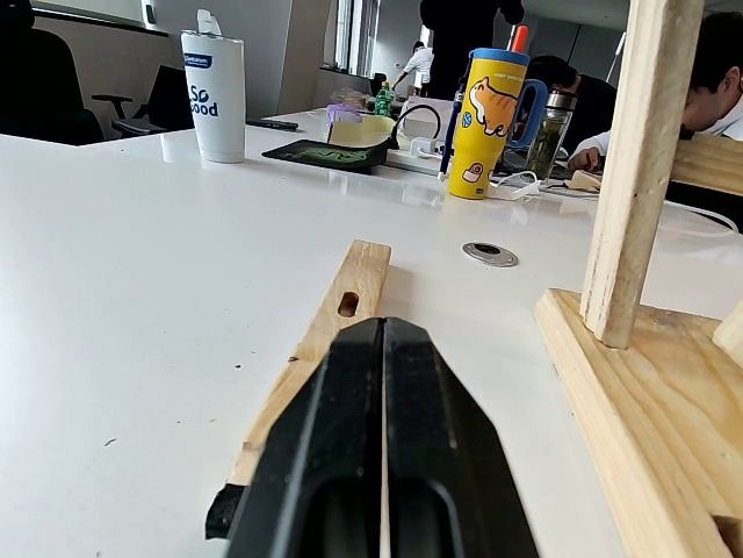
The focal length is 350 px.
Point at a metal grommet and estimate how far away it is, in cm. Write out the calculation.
Position in the image: (491, 255)
Edge pixels: (465, 246), (517, 263)
Size in pixels = sqrt((517 - 465)**2 + (263 - 246)**2) = 55 px
Physical size ~ 5.6 cm
Distance from the camera = focal length * physical size / size in pixels = 350 * 5.6 / 55 = 35.6 cm
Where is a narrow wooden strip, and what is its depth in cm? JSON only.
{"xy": [352, 299], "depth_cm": 22.9}
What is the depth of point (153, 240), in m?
0.297
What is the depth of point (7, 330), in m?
0.184
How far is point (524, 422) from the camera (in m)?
0.181
